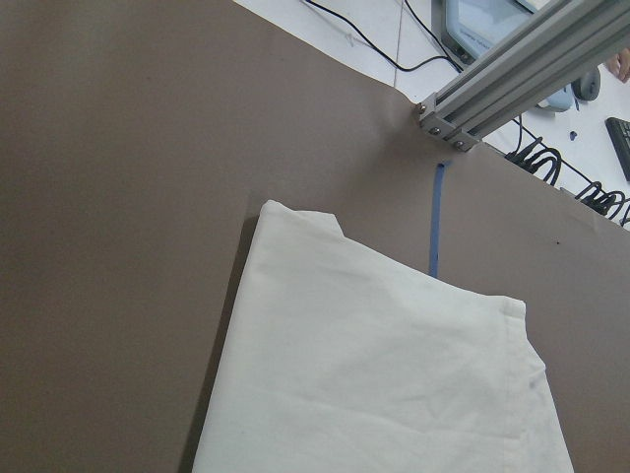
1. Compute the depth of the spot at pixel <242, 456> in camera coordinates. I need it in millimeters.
283 millimeters or so.
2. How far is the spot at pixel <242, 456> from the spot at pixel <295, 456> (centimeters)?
Best guess: 3.7 centimeters.
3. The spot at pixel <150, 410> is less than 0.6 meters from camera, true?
yes
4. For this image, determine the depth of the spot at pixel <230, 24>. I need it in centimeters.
Depth: 39.3 centimeters.
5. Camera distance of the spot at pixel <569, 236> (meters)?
Somewhere near 0.552 meters.
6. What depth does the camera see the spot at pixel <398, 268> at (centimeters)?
The spot at pixel <398, 268> sits about 39.8 centimeters away.
